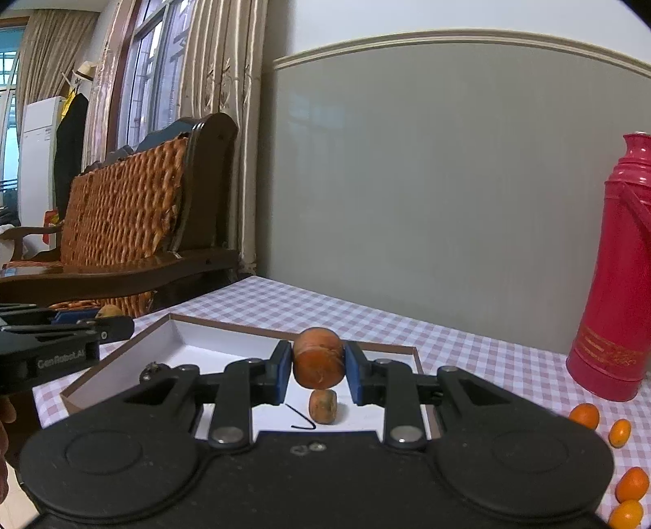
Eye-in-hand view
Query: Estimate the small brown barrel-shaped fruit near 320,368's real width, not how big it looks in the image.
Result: ~0.02m
